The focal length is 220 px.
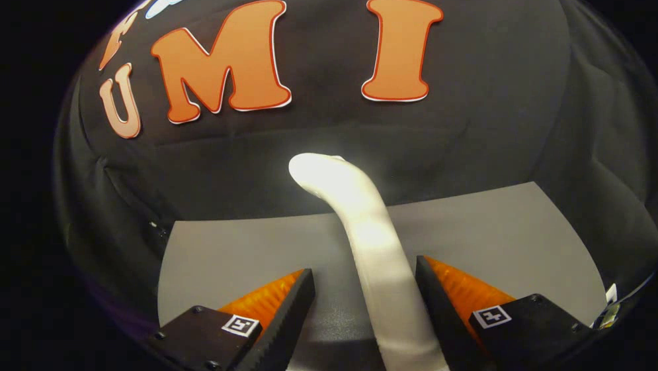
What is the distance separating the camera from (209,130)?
0.515 m

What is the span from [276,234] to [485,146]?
65.6cm

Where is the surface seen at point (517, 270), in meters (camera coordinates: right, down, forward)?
(0.169, 0.094, 0.128)

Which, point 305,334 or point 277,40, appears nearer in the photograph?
point 305,334

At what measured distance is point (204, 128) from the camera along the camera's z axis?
51.0 cm

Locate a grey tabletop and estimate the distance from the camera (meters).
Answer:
(506, 234), 0.161 meters

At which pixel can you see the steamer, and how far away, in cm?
(372,248), 13.3 cm

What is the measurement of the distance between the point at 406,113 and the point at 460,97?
16.0cm

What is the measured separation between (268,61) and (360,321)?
528 mm

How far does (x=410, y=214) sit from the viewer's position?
0.663ft

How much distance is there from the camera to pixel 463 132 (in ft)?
1.679

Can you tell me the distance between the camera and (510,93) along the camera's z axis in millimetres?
397

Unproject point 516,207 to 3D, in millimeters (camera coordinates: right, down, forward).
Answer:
(223, 32, 187)

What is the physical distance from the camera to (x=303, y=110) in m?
0.492

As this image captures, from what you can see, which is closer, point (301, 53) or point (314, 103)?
point (301, 53)

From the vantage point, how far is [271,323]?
8.2 cm

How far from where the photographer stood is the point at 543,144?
1.615ft

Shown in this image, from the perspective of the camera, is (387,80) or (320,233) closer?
(320,233)

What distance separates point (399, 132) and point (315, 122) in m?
0.221
